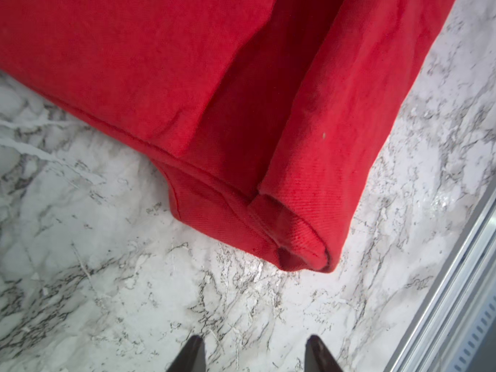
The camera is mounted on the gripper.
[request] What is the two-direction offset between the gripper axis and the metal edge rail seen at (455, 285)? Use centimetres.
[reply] 23.9 cm right; 11.5 cm down
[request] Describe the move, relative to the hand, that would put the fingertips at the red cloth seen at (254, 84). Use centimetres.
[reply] 0.2 cm right; 8.4 cm up; 11.4 cm forward
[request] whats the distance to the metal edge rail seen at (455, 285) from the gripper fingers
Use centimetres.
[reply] 30.7 cm
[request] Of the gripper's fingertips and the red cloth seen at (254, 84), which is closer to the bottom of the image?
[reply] the gripper's fingertips
